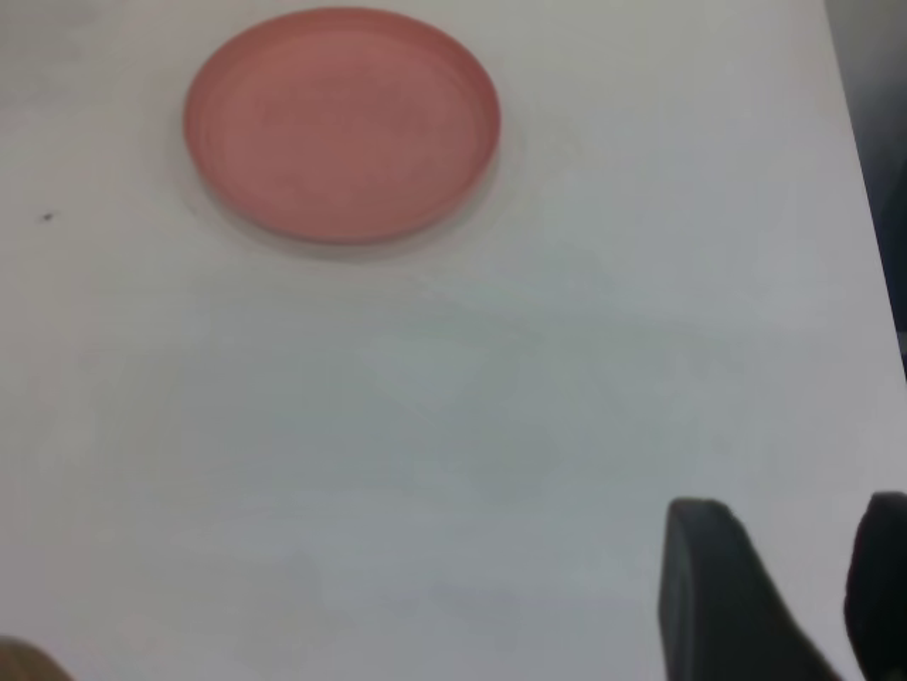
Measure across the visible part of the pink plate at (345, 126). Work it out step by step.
True size ≈ 20.1 cm
Opposite edges: (184, 126), (499, 126)
Size in the image = 499 - 184 = 315 px
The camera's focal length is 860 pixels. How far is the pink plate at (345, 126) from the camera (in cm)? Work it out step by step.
Depth = focal length × true size / size in the image = 860 × 20.1 / 315 = 54.9 cm
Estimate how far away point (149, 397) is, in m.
0.47
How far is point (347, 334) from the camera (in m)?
0.49
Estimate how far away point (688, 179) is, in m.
0.57
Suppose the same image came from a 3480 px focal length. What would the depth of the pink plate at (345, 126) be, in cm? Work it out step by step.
Depth = focal length × true size / size in the image = 3480 × 20.1 / 315 = 222.1 cm
